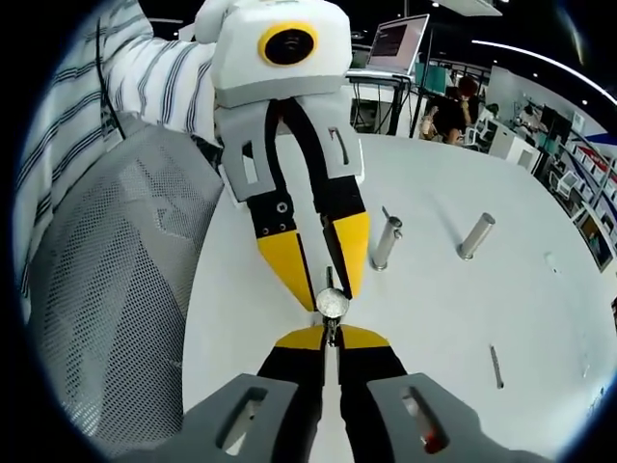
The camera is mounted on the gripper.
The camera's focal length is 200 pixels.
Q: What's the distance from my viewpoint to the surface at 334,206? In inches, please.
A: 4 inches
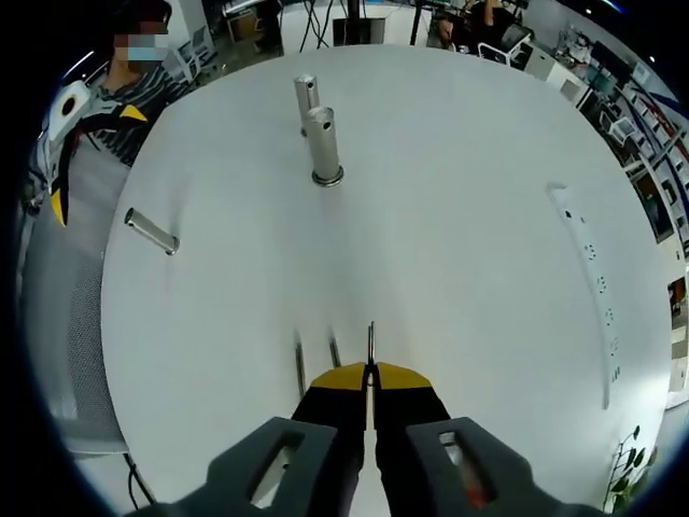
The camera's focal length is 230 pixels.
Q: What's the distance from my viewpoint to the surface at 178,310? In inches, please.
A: 6 inches
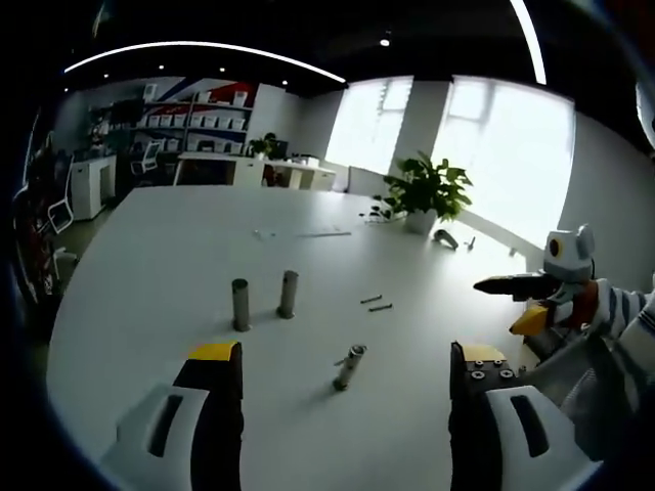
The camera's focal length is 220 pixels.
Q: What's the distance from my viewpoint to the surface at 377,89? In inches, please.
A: 122 inches
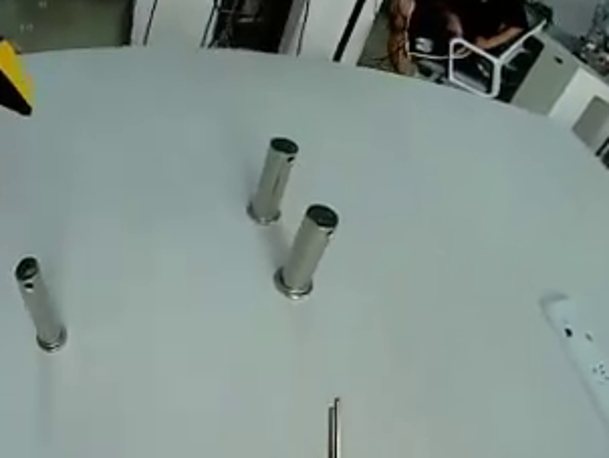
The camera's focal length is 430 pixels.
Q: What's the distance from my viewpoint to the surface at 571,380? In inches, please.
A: 12 inches
